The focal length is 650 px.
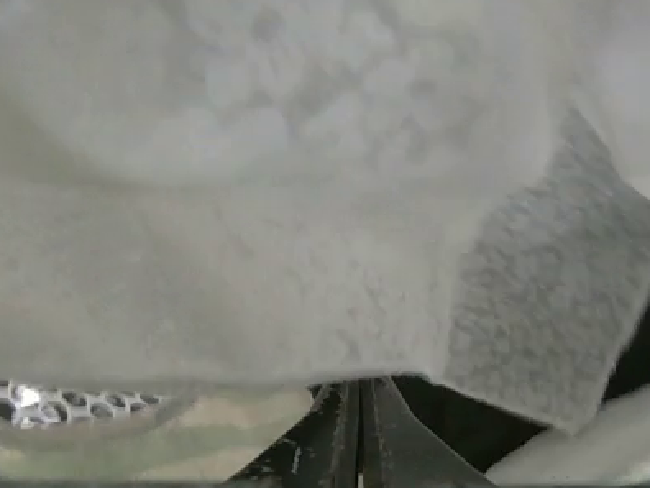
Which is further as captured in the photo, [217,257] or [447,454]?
[217,257]

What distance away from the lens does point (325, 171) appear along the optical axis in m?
0.17

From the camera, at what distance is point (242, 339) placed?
0.17 meters

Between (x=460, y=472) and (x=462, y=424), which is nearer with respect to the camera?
(x=460, y=472)

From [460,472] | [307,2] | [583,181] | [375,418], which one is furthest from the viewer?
[583,181]

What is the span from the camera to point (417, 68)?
159 millimetres

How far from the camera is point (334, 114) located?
0.16 m

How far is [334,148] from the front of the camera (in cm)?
16.4

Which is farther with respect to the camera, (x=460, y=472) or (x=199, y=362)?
(x=199, y=362)

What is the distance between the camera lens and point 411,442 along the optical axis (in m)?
0.09

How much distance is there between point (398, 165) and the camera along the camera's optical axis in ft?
0.55

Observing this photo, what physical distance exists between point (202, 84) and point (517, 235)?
0.311ft

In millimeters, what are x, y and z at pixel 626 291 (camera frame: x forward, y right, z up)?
(183, 89, -14)

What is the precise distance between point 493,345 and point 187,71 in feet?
0.36

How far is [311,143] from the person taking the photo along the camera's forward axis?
6.43 inches

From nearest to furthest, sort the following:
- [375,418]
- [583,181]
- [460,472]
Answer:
[460,472]
[375,418]
[583,181]

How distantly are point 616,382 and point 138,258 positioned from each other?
0.15m

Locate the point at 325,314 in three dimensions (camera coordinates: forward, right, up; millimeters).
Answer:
(170, 0, -19)

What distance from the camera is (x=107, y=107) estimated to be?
0.16 m

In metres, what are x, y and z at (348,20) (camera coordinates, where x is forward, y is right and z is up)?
(0.157, 0.006, 0.053)

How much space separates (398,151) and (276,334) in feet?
0.19

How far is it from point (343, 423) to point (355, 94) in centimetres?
8.6

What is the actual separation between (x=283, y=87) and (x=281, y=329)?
6.1cm
